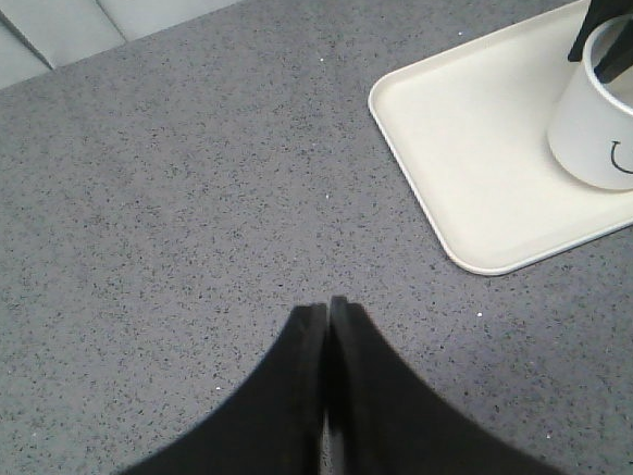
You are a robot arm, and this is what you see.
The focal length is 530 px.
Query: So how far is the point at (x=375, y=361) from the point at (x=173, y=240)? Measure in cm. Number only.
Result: 39
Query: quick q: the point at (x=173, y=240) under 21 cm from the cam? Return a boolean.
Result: False
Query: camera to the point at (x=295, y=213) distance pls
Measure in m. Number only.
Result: 0.45
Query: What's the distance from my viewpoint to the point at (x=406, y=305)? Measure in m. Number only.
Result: 0.39
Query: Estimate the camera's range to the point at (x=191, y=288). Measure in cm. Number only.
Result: 43
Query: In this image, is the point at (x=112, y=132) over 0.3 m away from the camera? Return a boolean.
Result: True
